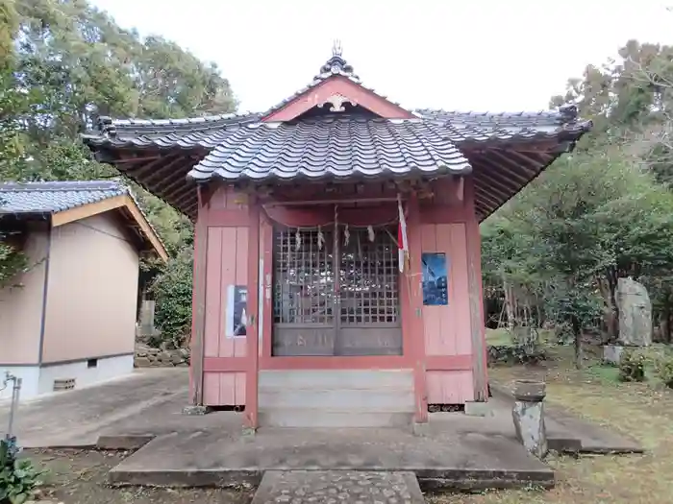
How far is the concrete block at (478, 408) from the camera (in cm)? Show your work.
Edges: (464, 408), (493, 410)
Actual size: about 34.4 cm
Size in the image = sqrt((493 - 464)^2 + (410 - 408)^2) = 29 px
Focal length: about 460 px
Distance from the camera = focal length * actual size / size in the image = 460 * 34.4 / 29 = 545.7 cm
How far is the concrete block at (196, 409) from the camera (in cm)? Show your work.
Edges: (182, 410), (210, 410)
Actual size: about 35.3 cm
Size in the image = 210 - 182 = 28 px
Distance from the camera = focal length * actual size / size in the image = 460 * 35.3 / 28 = 579.9 cm
